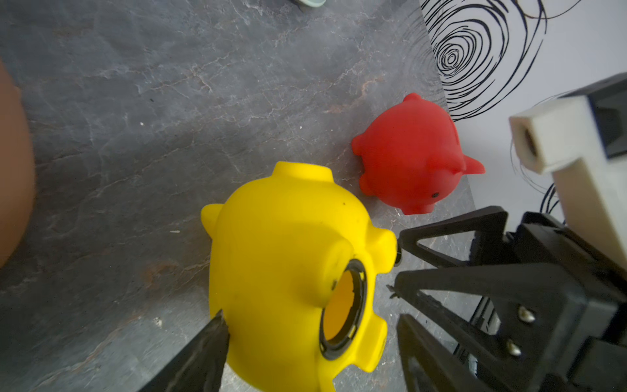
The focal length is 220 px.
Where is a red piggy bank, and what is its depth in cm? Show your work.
Position in the image: (410, 155)
Edges: (378, 116), (440, 200)
Span in the image = √((440 − 378)² + (200 − 116)²) = 104 px
Actual span ≈ 10.8 cm
Depth = focal length × actual span ÷ span in the image = 220 × 10.8 ÷ 104 = 22.8 cm
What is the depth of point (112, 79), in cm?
14.3
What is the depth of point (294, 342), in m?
0.086
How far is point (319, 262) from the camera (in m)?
0.083
